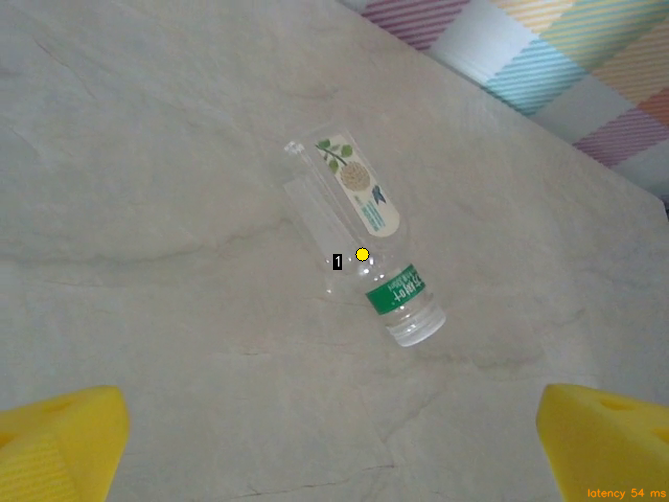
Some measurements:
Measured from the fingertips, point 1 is 7.8 in away.
